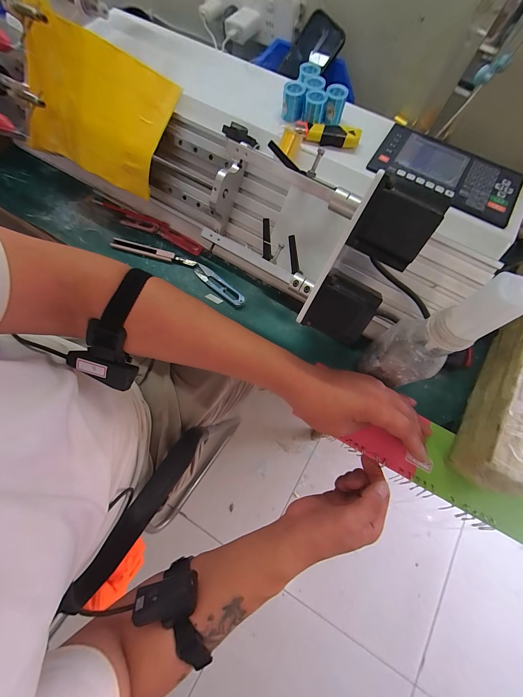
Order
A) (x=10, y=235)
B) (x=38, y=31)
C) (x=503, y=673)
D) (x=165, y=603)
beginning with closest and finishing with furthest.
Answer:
1. (x=10, y=235)
2. (x=165, y=603)
3. (x=38, y=31)
4. (x=503, y=673)

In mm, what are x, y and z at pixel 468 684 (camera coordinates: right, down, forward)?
(607, 985, 762)

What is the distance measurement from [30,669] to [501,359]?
536 mm

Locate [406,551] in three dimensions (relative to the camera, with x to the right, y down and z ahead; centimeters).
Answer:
(49.1, 69.1, 88.5)

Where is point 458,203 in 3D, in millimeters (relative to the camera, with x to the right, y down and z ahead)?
(223, -164, 295)

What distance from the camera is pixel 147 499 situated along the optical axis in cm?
40.3

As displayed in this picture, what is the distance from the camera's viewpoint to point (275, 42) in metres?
0.498

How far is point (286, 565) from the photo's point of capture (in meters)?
0.289

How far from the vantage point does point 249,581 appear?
0.294 meters

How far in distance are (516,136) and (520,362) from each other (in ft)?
1.575

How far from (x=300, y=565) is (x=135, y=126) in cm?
57.6

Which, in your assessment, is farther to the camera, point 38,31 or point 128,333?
point 38,31

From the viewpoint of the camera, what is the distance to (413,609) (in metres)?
0.797

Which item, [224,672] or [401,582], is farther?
[401,582]

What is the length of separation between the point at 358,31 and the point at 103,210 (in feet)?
1.754

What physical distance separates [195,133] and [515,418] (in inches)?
20.28

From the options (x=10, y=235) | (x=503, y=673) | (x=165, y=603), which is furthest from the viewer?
(x=503, y=673)

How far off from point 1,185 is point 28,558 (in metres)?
0.615

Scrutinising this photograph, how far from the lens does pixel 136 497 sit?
40.6 centimetres

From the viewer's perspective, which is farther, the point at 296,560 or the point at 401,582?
the point at 401,582

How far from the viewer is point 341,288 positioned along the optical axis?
0.237 m

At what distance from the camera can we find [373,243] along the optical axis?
21.1cm

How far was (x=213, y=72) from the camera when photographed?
0.395 meters
